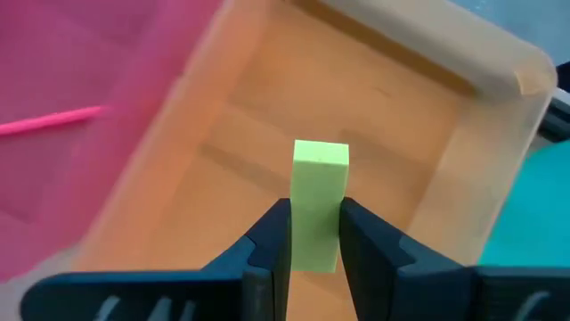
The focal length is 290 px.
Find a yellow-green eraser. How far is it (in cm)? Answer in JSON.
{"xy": [319, 177], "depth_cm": 9.9}
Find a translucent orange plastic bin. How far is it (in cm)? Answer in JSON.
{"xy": [412, 84], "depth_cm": 22.5}
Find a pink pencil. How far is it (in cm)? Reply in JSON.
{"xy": [58, 119], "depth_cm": 20.5}
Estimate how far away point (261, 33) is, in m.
0.22
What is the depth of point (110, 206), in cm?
20.4
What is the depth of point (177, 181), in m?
0.21
